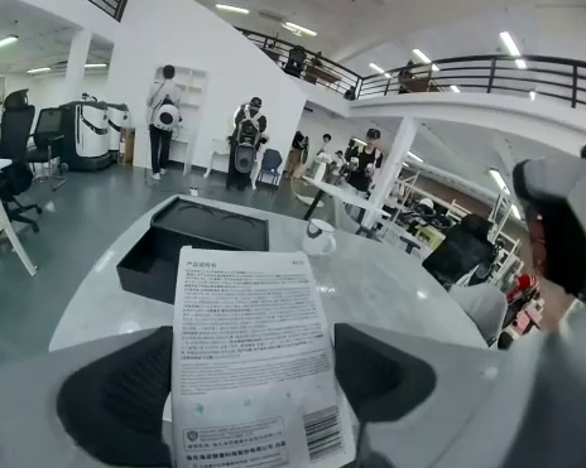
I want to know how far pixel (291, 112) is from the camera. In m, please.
about 3.50 metres

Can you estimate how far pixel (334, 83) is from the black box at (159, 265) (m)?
about 6.47 metres

